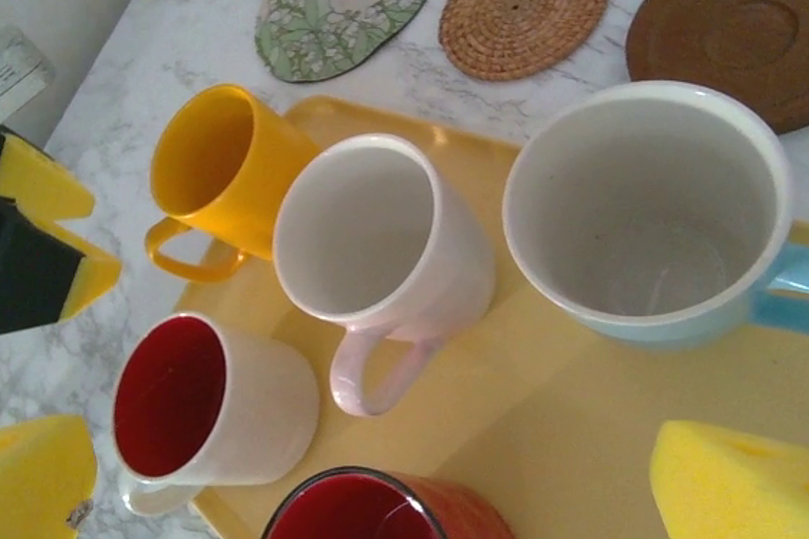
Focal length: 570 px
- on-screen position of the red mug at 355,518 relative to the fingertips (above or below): below
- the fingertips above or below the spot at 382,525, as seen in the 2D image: above
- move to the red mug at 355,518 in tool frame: 1cm left, 15cm down, 11cm forward
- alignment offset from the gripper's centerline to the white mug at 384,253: 1cm right, 7cm down
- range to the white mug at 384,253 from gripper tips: 21cm
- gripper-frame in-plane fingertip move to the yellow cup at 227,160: 9cm left, 4cm down
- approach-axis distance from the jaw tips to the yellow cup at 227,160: 27cm
